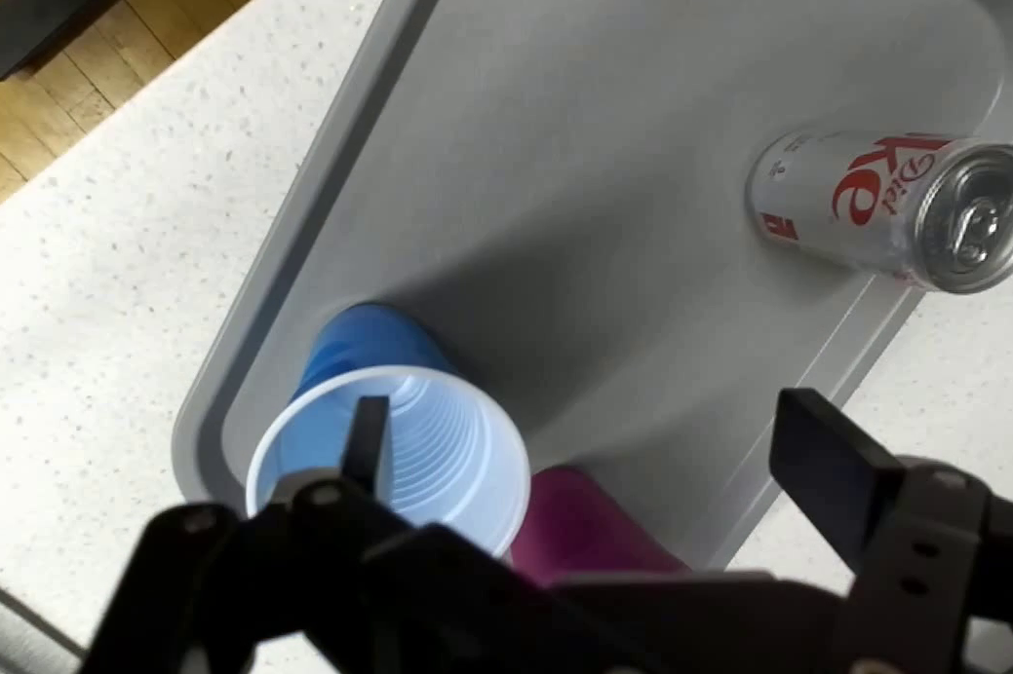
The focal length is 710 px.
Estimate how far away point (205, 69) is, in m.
0.29
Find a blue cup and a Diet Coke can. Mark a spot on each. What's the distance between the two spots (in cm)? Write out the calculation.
Blue cup: at (453, 481), depth ≈ 27.7 cm
Diet Coke can: at (916, 205), depth ≈ 25.0 cm
Offset in the image plane ≈ 19.2 cm
Depth offset = 27.7 - 25.0 = 2.7 cm
Distance = sqrt(offset in the image plane^2 + depth offset^2) = sqrt(19.2^2 + 2.7^2) = 19.4 cm
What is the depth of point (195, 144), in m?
0.30
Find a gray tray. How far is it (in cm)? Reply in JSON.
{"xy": [526, 213], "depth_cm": 33.2}
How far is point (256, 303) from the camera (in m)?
0.31
